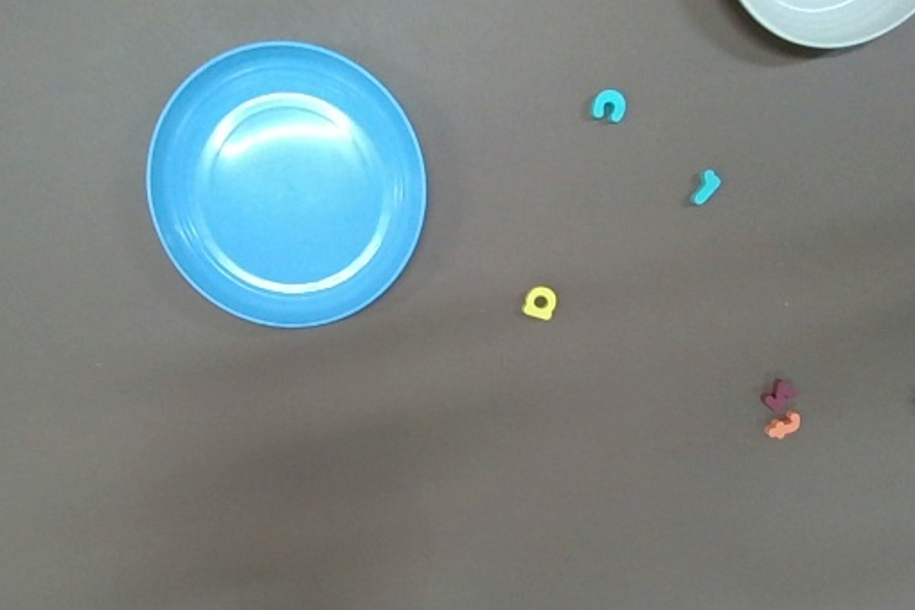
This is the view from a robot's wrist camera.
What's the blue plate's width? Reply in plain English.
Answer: The blue plate has a width of 19.7 cm.
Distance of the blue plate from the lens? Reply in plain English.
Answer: Measured from the camera, the blue plate is 51.0 cm away.
